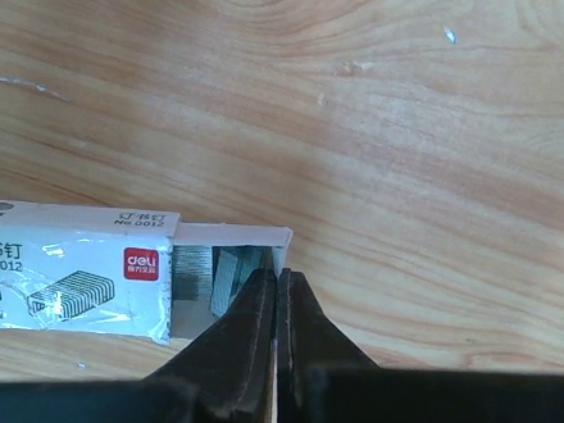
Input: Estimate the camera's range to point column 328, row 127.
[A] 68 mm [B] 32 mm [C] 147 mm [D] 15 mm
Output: [C] 147 mm
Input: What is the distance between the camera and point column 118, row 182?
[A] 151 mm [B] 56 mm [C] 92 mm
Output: [A] 151 mm
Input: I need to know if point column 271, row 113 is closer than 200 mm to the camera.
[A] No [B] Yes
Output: [B] Yes
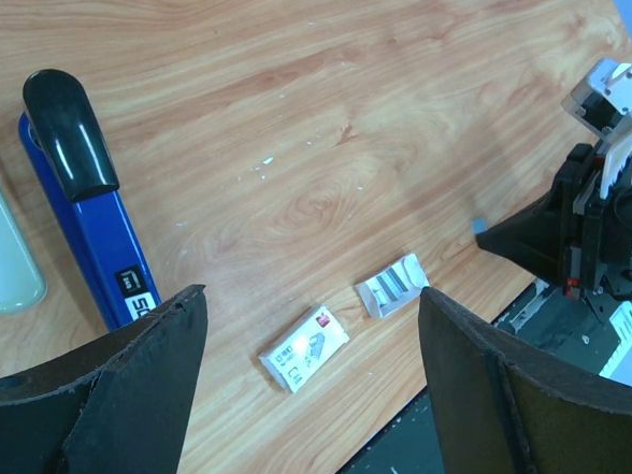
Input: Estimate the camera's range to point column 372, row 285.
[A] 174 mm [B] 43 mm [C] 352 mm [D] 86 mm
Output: [C] 352 mm
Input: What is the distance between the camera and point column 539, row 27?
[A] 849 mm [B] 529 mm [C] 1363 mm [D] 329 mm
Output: [B] 529 mm
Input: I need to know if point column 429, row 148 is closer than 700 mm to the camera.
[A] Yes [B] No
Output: [A] Yes
